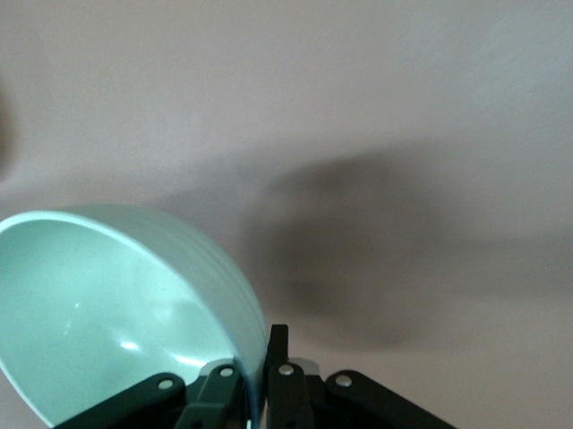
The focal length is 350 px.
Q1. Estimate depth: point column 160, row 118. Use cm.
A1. 25.1

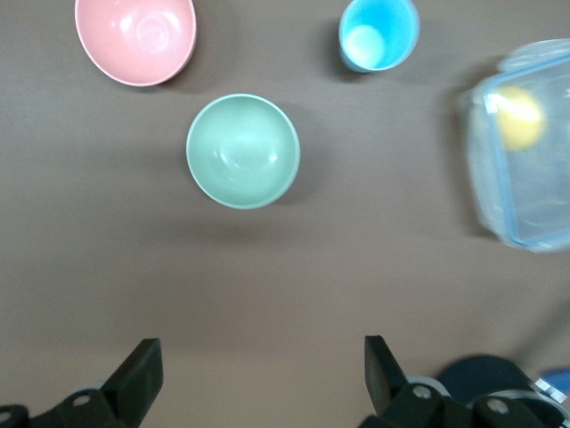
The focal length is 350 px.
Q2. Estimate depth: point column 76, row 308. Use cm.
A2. 52.0

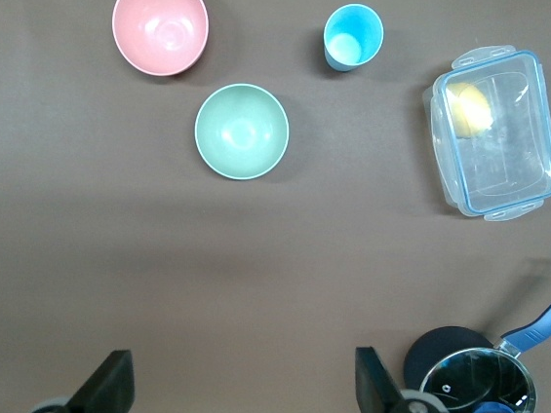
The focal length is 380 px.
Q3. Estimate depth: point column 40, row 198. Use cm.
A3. 61.0

